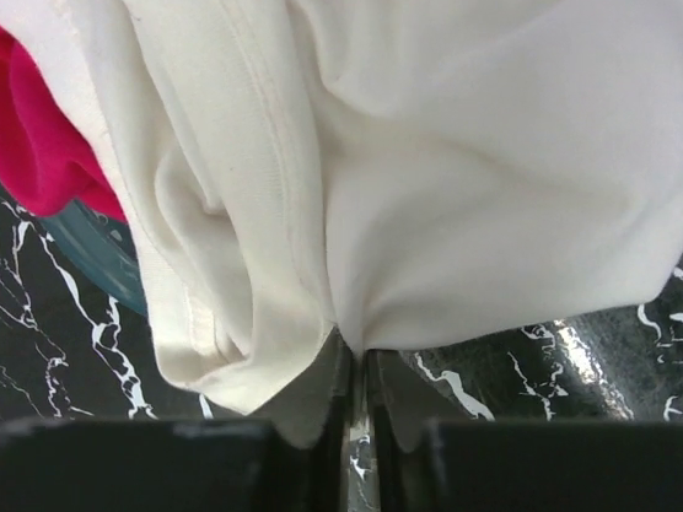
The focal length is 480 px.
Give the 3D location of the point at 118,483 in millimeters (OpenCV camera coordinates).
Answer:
(-14, 15, 31)

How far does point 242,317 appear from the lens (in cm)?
14.8

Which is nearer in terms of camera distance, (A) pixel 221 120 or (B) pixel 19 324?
(A) pixel 221 120

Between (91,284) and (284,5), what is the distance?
0.23 m

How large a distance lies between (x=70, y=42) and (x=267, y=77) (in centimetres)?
6.4

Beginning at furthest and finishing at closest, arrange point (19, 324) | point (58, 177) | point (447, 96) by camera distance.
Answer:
point (19, 324)
point (58, 177)
point (447, 96)

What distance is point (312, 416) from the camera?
0.258 ft

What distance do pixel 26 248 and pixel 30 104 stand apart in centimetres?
17.4

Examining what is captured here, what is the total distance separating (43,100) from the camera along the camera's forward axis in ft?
0.51

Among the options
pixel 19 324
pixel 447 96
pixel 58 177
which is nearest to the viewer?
pixel 447 96

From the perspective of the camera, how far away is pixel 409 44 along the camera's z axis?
0.382ft

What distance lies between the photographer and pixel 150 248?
0.15 m

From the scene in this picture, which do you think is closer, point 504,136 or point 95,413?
point 504,136

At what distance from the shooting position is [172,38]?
11.8 cm

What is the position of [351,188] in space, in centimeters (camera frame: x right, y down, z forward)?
(0.3, -1.7, 12.4)

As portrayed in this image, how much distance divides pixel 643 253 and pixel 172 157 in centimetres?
12.7

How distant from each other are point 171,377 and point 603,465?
0.17m

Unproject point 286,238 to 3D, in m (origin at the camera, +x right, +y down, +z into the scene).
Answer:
(-0.014, -0.004, 0.128)

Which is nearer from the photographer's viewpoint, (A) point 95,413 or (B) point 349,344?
(B) point 349,344

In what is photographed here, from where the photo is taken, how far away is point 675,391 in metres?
0.21

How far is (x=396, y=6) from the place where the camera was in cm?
11.5

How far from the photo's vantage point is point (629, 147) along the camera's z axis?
113 mm
